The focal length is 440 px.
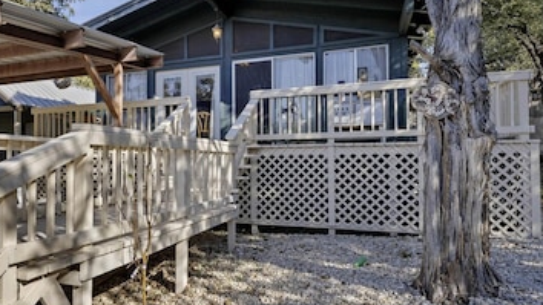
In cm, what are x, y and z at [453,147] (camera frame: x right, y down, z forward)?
(152, -4, 419)

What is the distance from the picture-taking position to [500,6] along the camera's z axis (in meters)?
14.8

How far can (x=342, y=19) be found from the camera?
344 inches

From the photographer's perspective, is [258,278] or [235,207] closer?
[258,278]

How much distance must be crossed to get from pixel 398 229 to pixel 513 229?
1479mm

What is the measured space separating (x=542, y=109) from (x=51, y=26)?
21.1m

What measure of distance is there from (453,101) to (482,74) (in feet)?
1.41

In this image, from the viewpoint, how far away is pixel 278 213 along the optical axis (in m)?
7.42

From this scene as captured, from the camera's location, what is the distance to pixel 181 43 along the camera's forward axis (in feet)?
31.4

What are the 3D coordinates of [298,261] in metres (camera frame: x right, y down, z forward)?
(0.28, 1.32, 5.49)

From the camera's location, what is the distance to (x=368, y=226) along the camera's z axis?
7.19 metres

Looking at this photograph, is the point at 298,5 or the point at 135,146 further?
the point at 298,5

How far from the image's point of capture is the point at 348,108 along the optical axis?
806 centimetres

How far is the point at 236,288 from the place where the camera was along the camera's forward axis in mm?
4448

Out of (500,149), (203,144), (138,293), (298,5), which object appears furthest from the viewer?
(298,5)

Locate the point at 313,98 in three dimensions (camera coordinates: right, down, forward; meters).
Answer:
(0.71, -1.00, 8.54)

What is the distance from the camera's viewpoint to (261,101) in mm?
8438

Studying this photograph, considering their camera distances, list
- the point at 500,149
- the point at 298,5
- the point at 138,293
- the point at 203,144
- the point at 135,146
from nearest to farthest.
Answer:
the point at 135,146, the point at 138,293, the point at 203,144, the point at 500,149, the point at 298,5

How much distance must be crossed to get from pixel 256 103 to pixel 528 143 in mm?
3901

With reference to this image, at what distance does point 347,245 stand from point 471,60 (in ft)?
10.1

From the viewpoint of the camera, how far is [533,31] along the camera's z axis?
14873 mm

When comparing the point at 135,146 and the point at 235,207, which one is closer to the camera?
the point at 135,146

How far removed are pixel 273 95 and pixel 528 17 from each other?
1044cm
